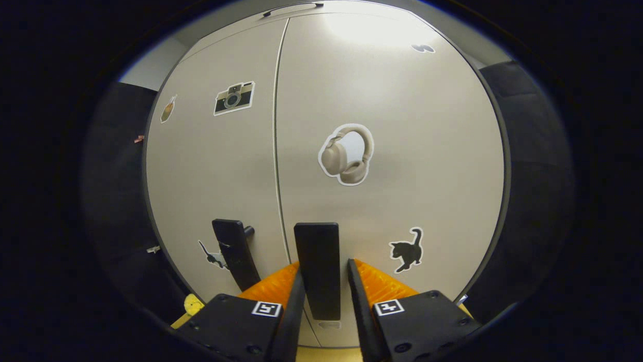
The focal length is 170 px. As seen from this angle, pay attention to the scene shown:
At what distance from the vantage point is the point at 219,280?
16.8cm

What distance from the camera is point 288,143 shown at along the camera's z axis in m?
0.133

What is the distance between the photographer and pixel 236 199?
14.5 centimetres

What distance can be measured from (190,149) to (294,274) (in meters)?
0.183

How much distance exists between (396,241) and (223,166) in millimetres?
184

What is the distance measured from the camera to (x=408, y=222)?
129 millimetres

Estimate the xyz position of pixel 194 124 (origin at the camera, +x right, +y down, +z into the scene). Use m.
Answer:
(-0.148, -0.075, 0.140)

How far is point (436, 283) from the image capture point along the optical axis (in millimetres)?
133

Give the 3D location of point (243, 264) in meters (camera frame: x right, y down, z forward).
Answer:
(-0.068, 0.080, 0.114)

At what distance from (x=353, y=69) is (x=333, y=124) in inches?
2.75

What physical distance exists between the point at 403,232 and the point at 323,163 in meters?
0.101

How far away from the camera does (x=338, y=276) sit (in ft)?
0.351

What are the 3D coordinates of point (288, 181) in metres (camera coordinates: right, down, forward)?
(-0.028, 0.001, 0.137)

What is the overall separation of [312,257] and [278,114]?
0.134 metres

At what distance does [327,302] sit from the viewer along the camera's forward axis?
0.110 meters

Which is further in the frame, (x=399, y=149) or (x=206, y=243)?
(x=206, y=243)

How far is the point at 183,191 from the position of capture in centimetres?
15.1

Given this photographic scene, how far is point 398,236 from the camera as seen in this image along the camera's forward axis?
13.1 centimetres

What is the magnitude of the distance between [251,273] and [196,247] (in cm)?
12.0

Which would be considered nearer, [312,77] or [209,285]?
[312,77]

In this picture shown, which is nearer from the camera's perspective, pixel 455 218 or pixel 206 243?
pixel 455 218
